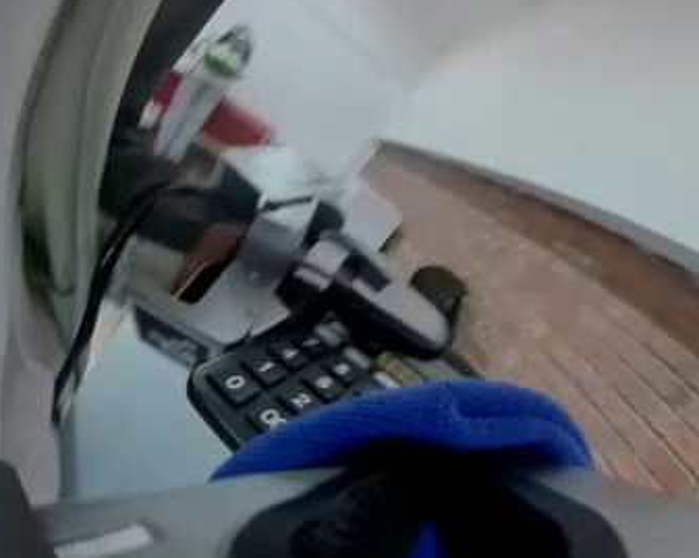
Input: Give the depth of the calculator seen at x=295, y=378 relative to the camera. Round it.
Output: around 14cm
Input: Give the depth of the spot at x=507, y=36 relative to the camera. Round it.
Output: around 185cm
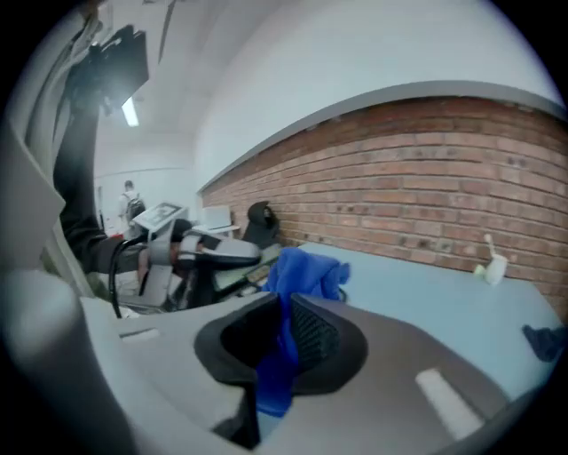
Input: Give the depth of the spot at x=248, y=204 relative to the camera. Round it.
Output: around 136cm
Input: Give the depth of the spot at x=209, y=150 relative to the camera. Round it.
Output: around 179cm
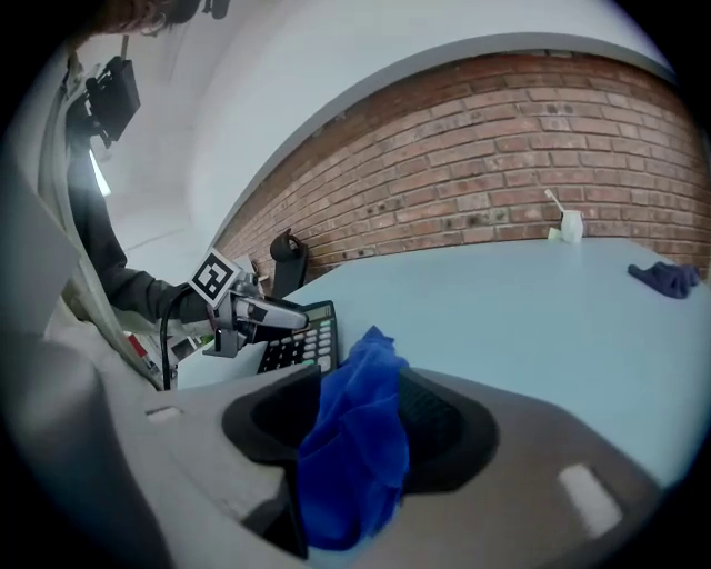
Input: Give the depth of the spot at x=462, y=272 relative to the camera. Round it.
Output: around 37cm
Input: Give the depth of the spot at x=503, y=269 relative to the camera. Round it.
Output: around 31cm
